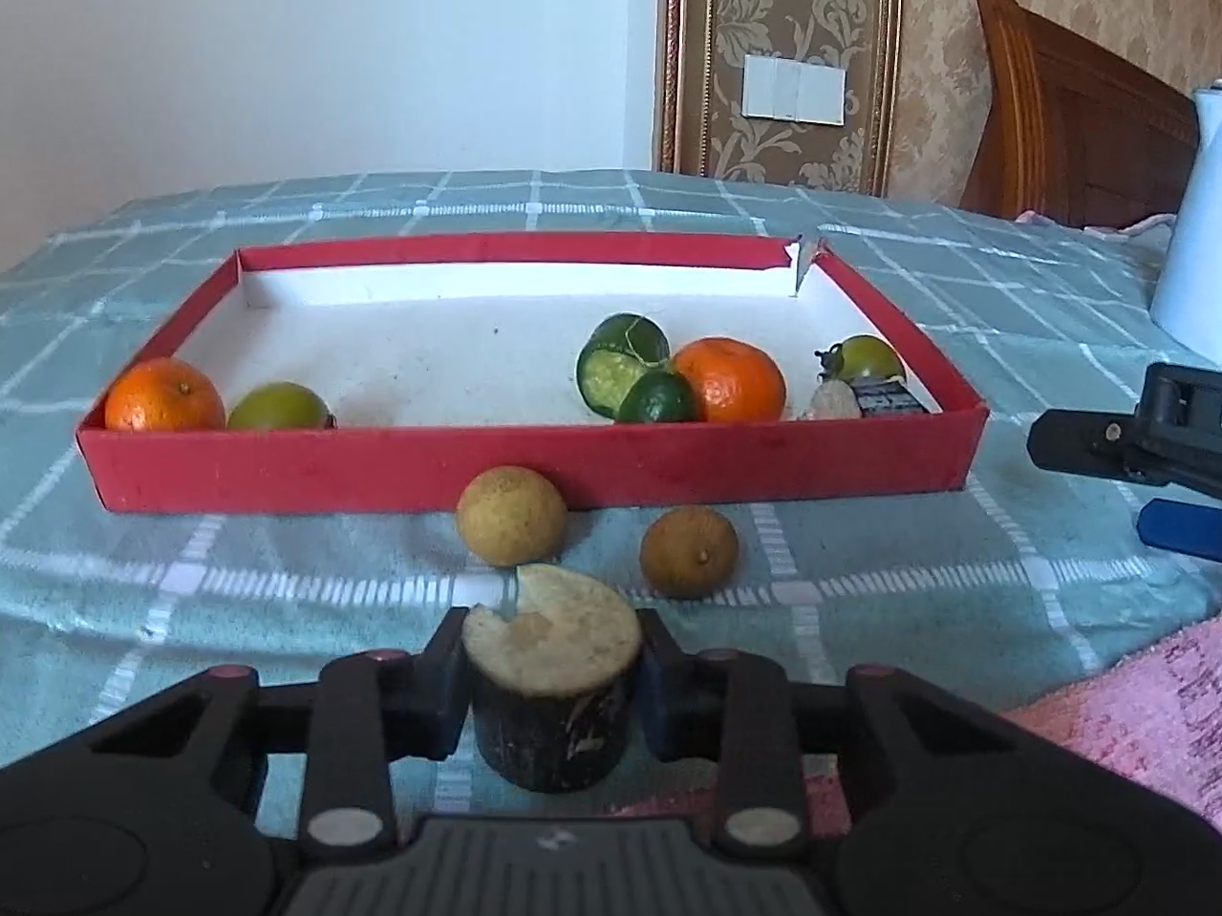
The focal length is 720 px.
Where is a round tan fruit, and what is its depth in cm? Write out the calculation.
Pixel: (513, 515)
Endpoints: (456, 526), (565, 504)
Size in the image = sqrt((565 - 456)**2 + (526 - 504)**2) = 111 px
True size ~ 3.0 cm
Depth = focal length * true size / size in the image = 720 * 3.0 / 111 = 19.5 cm
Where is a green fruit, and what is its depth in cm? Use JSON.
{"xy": [274, 408], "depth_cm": 20.8}
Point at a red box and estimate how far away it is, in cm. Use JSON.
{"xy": [719, 283], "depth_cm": 37.4}
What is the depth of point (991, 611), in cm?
17.9
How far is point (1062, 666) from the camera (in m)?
0.16
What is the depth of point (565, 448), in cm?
20.2
